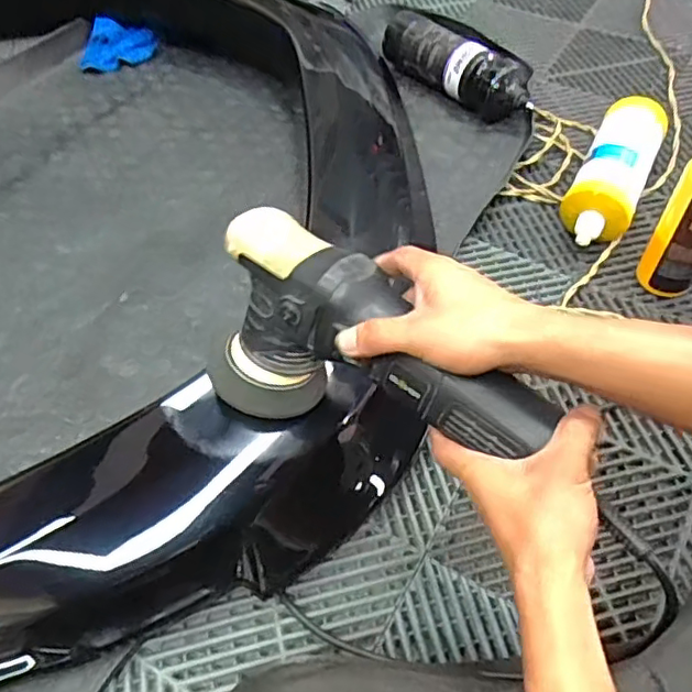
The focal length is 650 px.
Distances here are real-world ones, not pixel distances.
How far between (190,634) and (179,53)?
90.3 centimetres

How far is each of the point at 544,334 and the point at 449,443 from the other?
0.337 ft

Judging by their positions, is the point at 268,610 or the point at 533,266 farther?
the point at 533,266

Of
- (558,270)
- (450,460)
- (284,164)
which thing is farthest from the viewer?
(284,164)

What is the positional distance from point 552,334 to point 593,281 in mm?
438

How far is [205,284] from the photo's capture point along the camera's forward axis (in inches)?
30.65

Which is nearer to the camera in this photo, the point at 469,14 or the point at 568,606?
the point at 568,606

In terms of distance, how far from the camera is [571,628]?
344mm

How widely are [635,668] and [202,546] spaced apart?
325 mm

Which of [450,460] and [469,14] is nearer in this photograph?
[450,460]

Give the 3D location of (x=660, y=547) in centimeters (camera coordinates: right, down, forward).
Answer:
(29.0, 18.5, 58.8)

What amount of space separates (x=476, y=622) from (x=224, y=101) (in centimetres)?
82.5

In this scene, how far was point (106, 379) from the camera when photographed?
704 millimetres

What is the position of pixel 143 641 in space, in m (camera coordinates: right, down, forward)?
(-0.169, 0.247, 0.544)

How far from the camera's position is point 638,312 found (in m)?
0.75

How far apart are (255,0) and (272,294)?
0.72 metres

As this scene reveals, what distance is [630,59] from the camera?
103.6 cm

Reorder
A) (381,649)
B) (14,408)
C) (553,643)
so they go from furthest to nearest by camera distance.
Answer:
(14,408)
(381,649)
(553,643)

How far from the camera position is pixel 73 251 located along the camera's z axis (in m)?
0.83

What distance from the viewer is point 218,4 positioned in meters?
0.97

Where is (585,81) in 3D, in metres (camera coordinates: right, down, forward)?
(0.382, -0.420, 1.021)

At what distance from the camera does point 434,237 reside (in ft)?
2.69

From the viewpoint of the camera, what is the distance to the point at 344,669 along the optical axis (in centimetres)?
43.3
